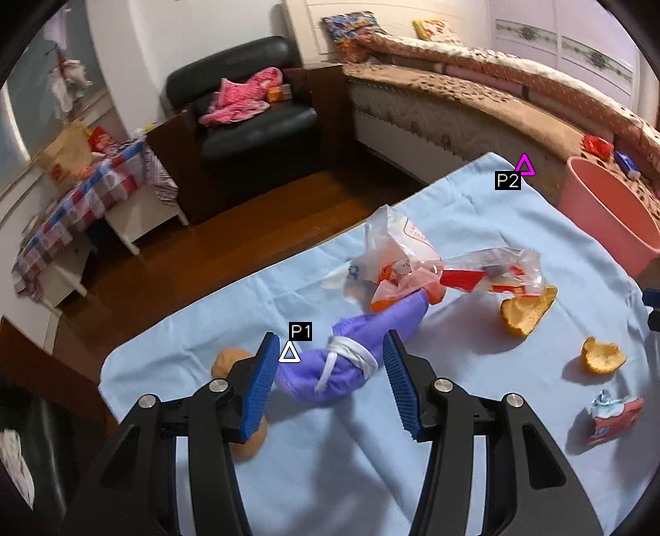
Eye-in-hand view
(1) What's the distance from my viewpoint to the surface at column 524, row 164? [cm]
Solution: It's 45.4 cm away.
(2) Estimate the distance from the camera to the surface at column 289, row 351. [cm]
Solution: Looks like 16.6 cm.
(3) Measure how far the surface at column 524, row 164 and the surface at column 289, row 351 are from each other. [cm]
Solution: I'd say 67.1 cm.
